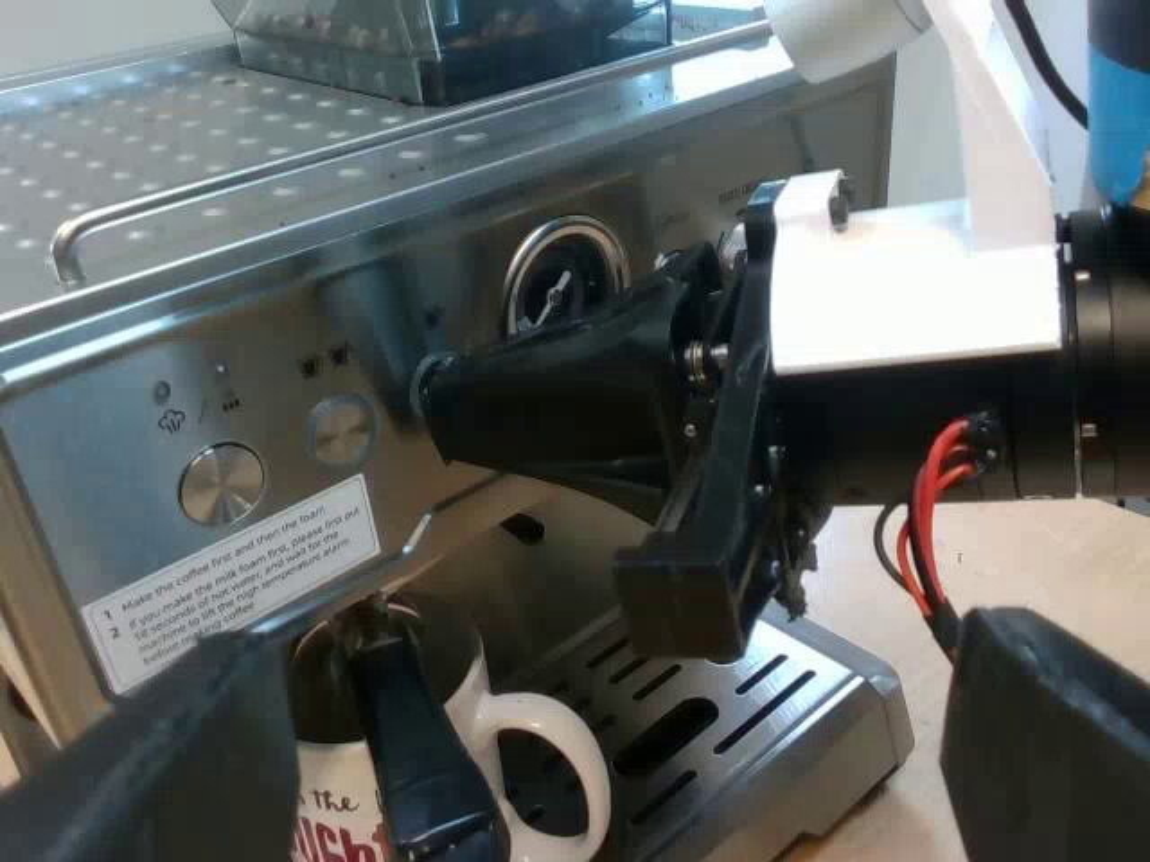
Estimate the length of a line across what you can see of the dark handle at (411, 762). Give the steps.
Physical size ≈ 2.2 cm
Endpoints: (377, 780), (459, 739)
Size in pixels = √((459 - 377)² + (780 - 739)²) = 92 px
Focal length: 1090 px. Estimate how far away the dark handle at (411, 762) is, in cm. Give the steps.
Depth = focal length × physical size / size in pixels = 1090 × 2.2 / 92 = 26.1 cm
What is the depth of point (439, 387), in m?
0.263
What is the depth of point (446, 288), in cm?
26.7
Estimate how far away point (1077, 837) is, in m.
0.093
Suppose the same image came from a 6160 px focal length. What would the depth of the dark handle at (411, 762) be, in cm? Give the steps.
Depth = focal length × physical size / size in pixels = 6160 × 2.2 / 92 = 147.3 cm
